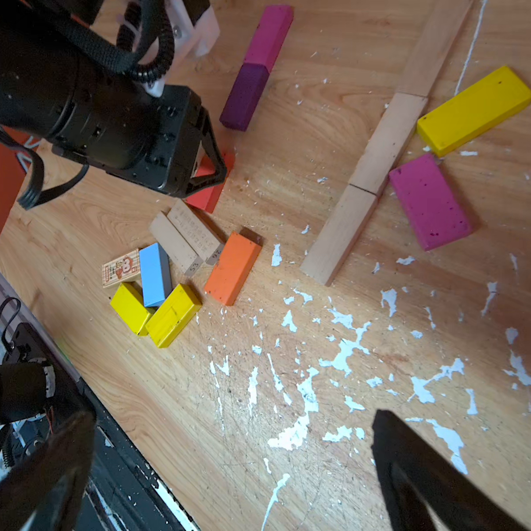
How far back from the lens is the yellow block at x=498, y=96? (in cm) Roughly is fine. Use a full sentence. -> Measured from the camera, the yellow block at x=498, y=96 is 20 cm away.
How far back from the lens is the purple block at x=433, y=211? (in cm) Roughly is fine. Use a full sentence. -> Measured from the camera, the purple block at x=433, y=211 is 21 cm away.
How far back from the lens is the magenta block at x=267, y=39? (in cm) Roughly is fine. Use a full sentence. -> Measured from the camera, the magenta block at x=267, y=39 is 31 cm away.
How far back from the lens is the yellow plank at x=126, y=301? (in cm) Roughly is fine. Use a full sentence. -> Measured from the camera, the yellow plank at x=126, y=301 is 33 cm away.
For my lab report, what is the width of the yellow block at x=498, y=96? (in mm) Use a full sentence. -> The yellow block at x=498, y=96 measures 31 mm across.
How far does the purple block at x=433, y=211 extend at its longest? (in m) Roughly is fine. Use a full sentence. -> The maximum extent of the purple block at x=433, y=211 is roughly 0.06 m.
